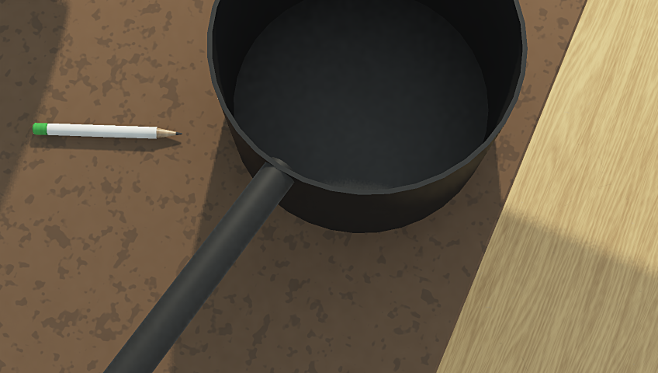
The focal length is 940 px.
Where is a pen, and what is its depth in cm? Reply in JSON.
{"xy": [101, 130], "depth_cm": 68.3}
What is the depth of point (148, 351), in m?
0.512
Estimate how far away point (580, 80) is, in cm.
149.5
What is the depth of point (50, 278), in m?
0.662
